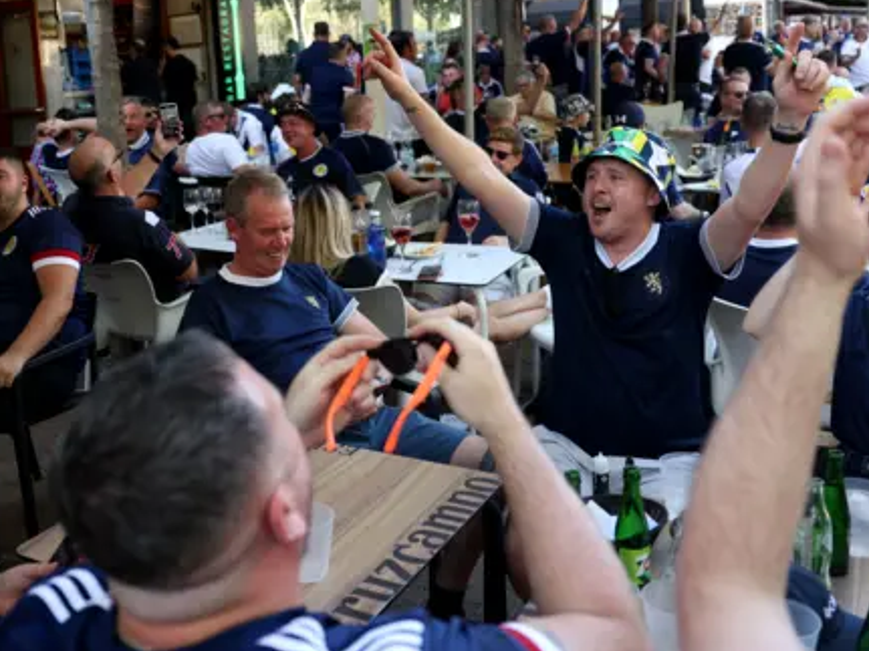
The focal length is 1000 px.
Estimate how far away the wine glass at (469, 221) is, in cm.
568.8
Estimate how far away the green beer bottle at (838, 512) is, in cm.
212.9
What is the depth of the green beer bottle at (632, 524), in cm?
209.4
